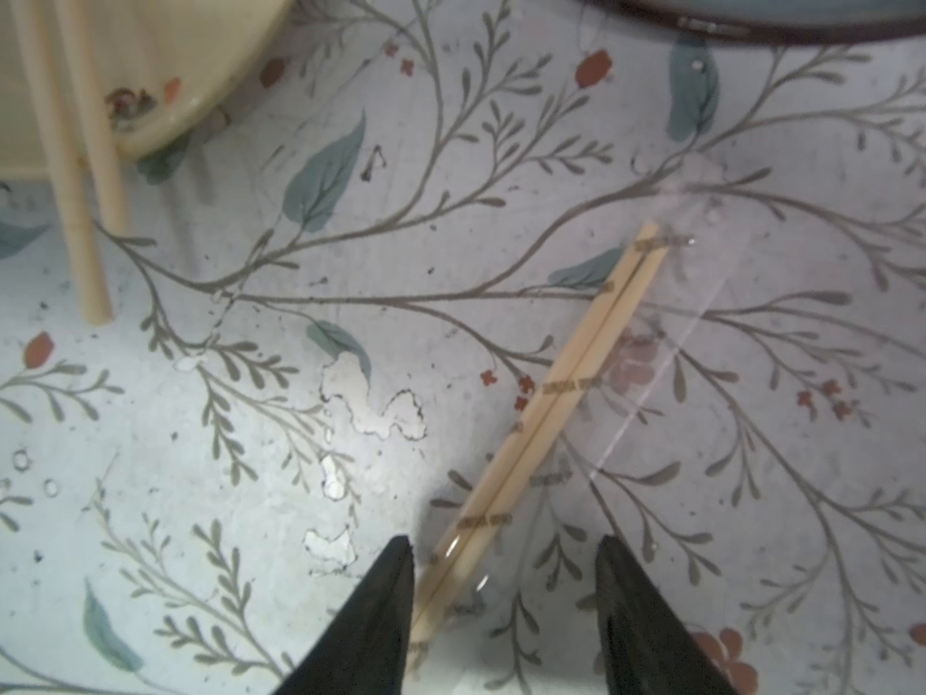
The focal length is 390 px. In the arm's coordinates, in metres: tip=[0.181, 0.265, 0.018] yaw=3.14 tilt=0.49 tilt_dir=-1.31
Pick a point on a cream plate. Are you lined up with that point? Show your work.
Cream plate: pixel (175, 49)
Going straight down, the gripper lands at: (509, 550)
Offset right in the picture ~ -0.087 m
Offset up in the picture ~ 0.121 m
Picture right, in the arm's axes = (cos(yaw), sin(yaw)) = (cos(3.14), sin(3.14)) = (-1.000, 0.002)
Picture up, in the arm's axes = (-sin(yaw), cos(yaw)) = (-0.002, -1.000)
Move = offset right * picture right + offset up * picture up = -0.087 * (-1.000, 0.002) + 0.121 * (-0.002, -1.000) = (0.087, -0.121) m
New position = tip + move = (0.181, 0.265) + (0.087, -0.121) = (0.268, 0.144) m
Distance to move = sqrt(0.087**2 + (-0.121)**2) = 0.149 m
Lined up (within 0.02 m)? 0.149 >= 0.02, so no
